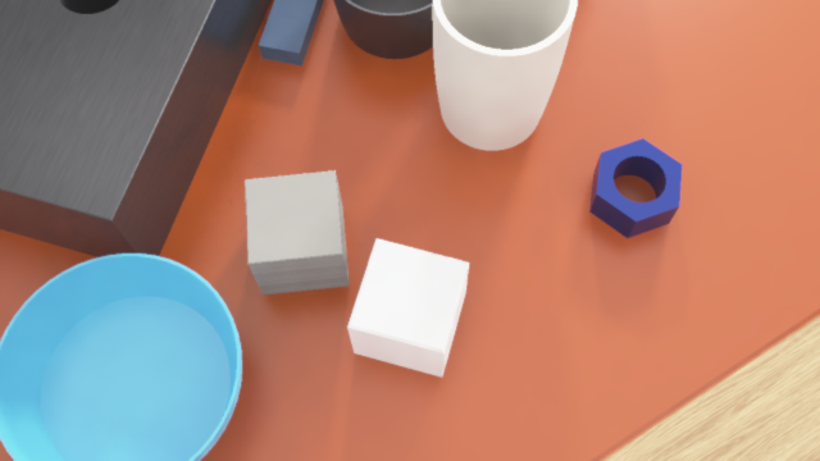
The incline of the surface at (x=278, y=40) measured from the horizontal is 0 degrees.
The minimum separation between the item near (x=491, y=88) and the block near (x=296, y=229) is 64 millimeters.
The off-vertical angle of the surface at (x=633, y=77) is 90 degrees.
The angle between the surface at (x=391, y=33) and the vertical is 5 degrees.
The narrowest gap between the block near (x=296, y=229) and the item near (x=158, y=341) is 18 millimeters.
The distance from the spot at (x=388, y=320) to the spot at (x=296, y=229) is 59 millimeters.
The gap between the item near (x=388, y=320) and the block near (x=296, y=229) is 12 millimeters.
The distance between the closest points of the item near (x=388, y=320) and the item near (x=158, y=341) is 46 millimeters.
